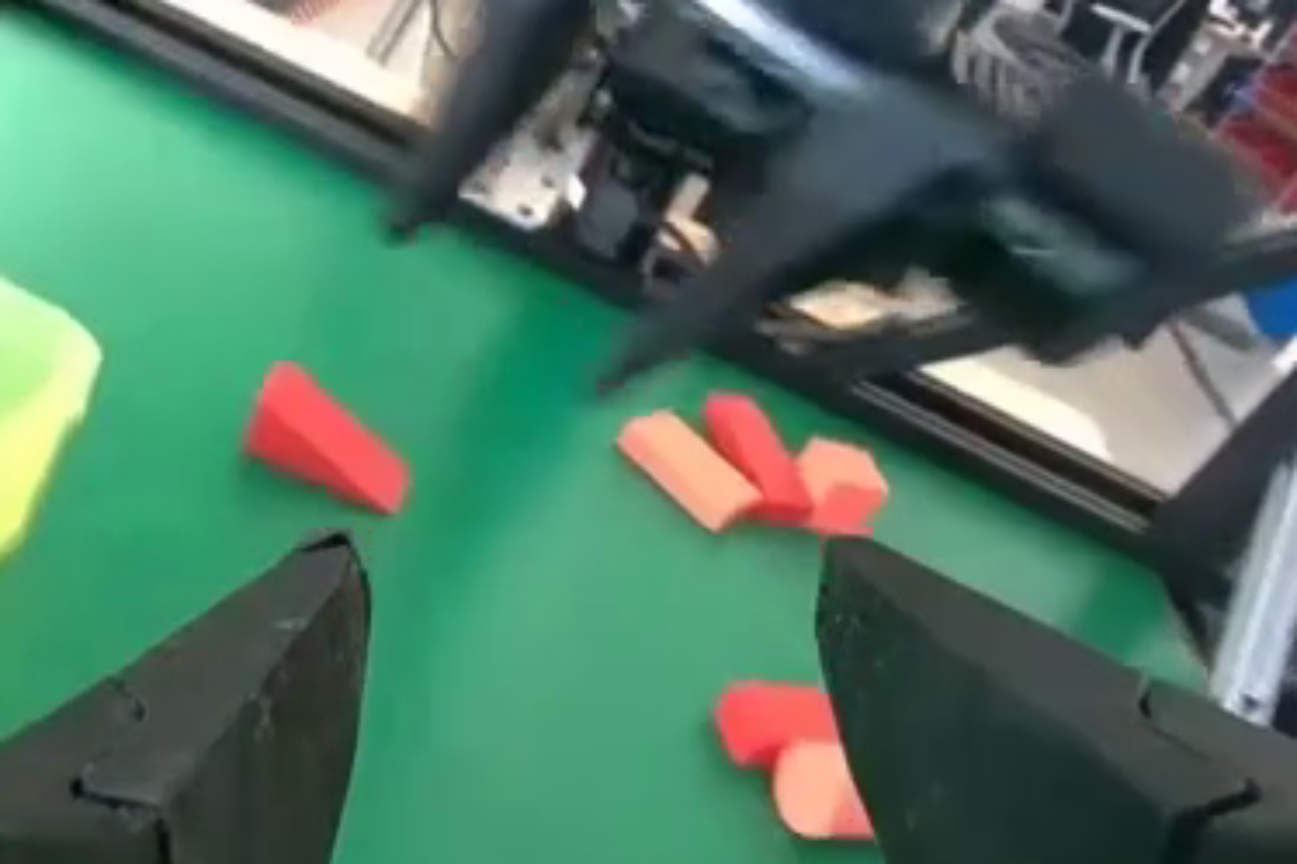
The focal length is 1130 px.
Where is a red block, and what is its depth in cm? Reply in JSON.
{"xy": [313, 438], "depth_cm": 40.0}
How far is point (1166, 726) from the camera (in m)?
0.067
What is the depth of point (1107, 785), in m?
0.064
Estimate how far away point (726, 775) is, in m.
0.375
